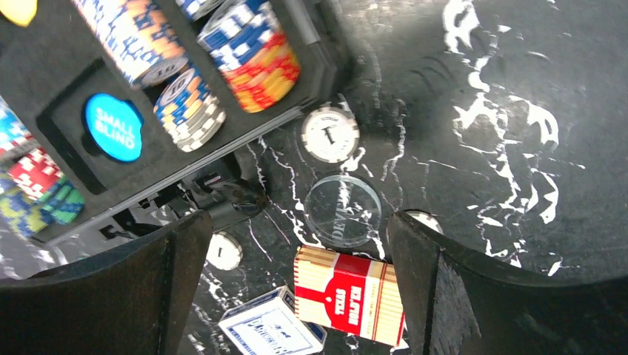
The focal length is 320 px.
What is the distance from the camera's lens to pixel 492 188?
0.207m

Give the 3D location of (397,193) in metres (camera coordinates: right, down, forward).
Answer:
(0.058, 0.009, 0.227)

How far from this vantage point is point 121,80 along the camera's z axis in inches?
7.48

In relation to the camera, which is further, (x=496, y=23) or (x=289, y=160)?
(x=289, y=160)

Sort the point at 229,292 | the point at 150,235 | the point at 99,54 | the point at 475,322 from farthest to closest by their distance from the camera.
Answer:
the point at 229,292 > the point at 99,54 > the point at 150,235 > the point at 475,322

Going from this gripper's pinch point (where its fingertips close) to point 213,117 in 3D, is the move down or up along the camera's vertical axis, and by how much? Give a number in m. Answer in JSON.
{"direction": "up", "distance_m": 0.052}

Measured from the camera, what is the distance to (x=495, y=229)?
217 mm

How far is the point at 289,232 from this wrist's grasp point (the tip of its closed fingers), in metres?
0.124

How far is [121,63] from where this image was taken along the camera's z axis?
0.165m

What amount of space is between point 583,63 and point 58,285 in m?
0.232

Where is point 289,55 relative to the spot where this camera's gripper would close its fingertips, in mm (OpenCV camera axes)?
(-4, -79, 6)

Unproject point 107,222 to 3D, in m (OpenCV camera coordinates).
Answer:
(-0.164, 0.033, 0.253)

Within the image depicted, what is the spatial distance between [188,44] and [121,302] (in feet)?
0.447

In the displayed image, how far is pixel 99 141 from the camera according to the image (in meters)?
0.239

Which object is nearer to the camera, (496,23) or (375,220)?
(496,23)

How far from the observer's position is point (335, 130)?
21.7 centimetres

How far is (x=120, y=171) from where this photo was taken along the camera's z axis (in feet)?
0.790

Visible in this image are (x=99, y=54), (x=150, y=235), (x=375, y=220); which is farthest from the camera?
(x=375, y=220)

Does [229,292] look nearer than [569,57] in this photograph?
No

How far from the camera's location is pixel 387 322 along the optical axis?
24.8 cm

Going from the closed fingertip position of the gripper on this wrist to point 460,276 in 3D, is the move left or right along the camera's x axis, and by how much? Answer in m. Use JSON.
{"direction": "right", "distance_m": 0.043}

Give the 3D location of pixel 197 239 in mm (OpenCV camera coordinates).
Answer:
(-48, 24, 132)

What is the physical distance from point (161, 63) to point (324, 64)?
0.087 m

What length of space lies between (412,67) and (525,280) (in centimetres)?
15.4

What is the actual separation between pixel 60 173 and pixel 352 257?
233mm

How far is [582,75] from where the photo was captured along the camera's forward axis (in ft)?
0.552

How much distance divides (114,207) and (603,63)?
0.320 m
